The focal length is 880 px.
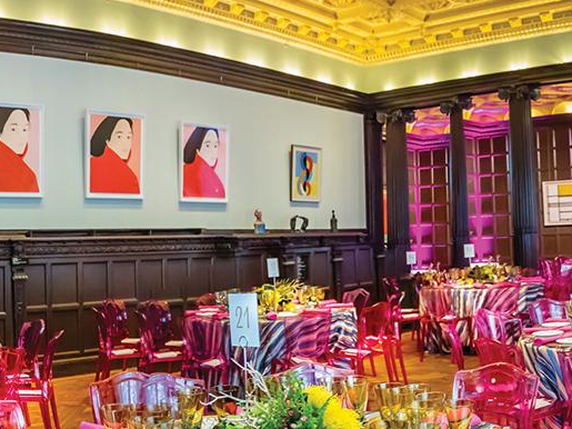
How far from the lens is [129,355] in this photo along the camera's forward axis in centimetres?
780

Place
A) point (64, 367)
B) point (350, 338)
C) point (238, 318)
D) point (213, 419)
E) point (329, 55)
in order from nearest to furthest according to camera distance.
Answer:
point (213, 419) → point (238, 318) → point (350, 338) → point (64, 367) → point (329, 55)

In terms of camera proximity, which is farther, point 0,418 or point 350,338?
point 350,338

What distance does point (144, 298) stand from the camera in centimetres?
1016

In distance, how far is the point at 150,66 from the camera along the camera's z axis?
35.8 feet

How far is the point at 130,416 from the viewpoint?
2232mm

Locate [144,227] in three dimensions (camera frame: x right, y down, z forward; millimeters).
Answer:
(-1756, 159, 10853)

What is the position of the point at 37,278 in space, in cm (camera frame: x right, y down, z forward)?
(-263, 68, 922)

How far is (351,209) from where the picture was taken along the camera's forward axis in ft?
47.7

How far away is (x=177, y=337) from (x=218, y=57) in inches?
151

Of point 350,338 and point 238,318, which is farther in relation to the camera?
point 350,338

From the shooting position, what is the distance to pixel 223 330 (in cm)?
705

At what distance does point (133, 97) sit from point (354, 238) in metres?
4.81

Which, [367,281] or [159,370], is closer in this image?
[159,370]

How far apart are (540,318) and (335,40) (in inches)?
339

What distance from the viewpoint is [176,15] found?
11462 millimetres

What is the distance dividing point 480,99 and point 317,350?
1005 cm

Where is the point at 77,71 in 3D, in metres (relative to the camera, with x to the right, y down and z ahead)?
(-2.44, -1.67, 10.19)

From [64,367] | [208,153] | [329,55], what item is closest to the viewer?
[64,367]

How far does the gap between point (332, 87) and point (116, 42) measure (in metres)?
4.48

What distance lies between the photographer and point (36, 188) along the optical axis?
978cm

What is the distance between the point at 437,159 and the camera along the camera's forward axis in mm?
19365

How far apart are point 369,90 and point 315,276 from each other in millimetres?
3921
